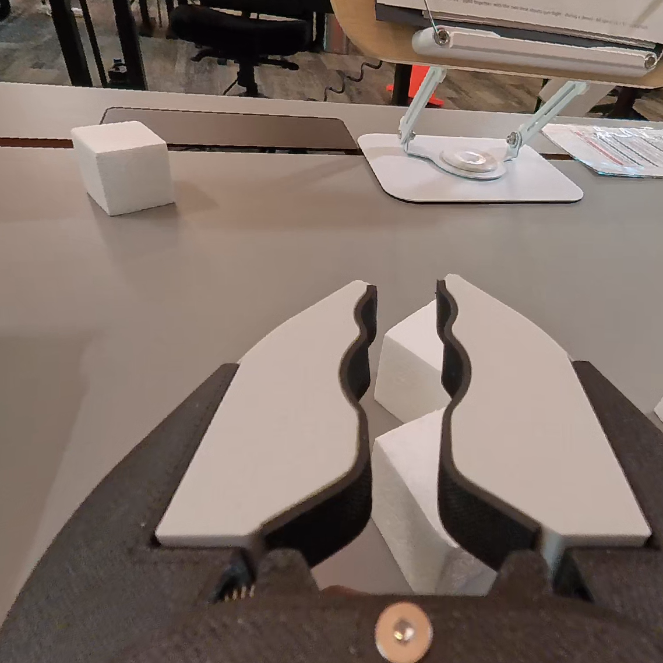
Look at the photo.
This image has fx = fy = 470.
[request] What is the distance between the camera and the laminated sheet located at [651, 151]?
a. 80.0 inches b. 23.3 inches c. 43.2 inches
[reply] b. 23.3 inches
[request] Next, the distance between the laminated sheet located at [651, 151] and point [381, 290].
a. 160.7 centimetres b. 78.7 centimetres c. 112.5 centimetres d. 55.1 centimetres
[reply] d. 55.1 centimetres
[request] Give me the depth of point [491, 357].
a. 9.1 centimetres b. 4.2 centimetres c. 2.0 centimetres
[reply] a. 9.1 centimetres
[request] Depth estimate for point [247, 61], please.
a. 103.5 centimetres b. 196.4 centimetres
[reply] b. 196.4 centimetres
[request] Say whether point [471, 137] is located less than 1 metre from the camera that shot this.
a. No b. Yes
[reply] b. Yes
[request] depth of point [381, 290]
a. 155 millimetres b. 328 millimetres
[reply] b. 328 millimetres
